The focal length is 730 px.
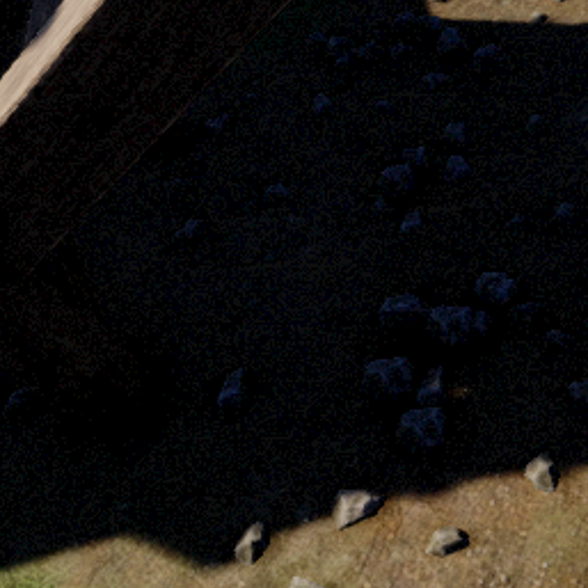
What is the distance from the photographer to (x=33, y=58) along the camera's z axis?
9.98 ft

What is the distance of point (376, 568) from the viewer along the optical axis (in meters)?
3.23

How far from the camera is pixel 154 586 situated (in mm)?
3682

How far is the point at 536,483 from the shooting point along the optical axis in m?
3.20

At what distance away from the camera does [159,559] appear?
12.5 ft

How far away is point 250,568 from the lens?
3.53 m

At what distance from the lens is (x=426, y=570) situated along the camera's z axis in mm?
3104

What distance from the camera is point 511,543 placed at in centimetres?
305
